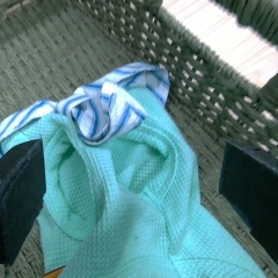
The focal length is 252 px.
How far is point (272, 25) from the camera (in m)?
0.108
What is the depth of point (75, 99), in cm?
17.5
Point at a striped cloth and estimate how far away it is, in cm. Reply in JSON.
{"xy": [109, 107], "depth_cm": 15.3}
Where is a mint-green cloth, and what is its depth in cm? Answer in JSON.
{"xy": [126, 203], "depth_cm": 14.9}
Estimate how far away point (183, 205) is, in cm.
16.2
